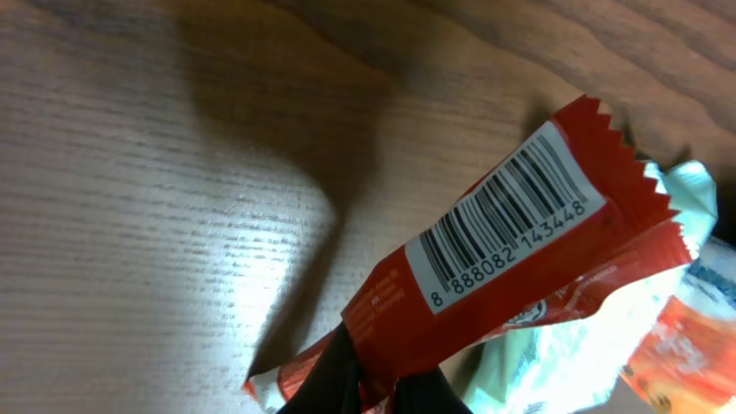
Q: Find the distance between pixel column 257, row 330 and the camera. Report lengths in centimetres. Answer in JSON.
A: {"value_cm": 13.3}
Q: Tell me if pixel column 660, row 135 is nearer to the camera than 30 cm. Answer in JSON.
A: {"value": true}
Q: For pixel column 132, row 73 and pixel column 457, row 305, whose distance to the camera is larger? Answer in JSON.
A: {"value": "pixel column 132, row 73"}
Q: Depth-wise, how much farther is pixel column 653, row 155 than pixel column 346, row 47? Report lengths in centimetres. Answer in JSON.
A: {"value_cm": 4.3}
